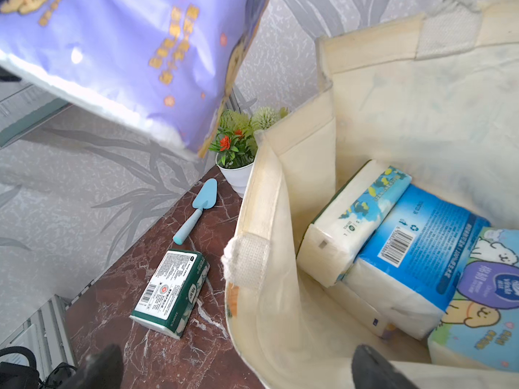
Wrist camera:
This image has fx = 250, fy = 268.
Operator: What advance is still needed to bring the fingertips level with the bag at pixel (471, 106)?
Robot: Approximately 18.3 centimeters.
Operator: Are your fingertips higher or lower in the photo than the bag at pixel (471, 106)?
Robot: Lower.
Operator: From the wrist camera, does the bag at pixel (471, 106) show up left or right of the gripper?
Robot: Right.
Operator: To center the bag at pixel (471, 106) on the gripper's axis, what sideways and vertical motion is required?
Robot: Right 21.5 centimeters and up 7.0 centimeters.
